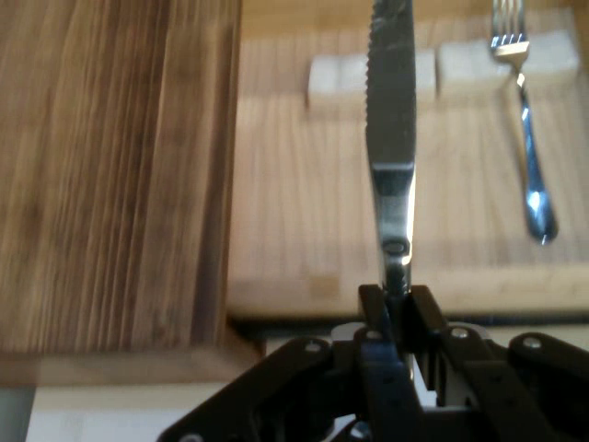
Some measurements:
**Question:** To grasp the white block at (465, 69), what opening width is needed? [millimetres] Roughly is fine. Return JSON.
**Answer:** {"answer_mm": 52}

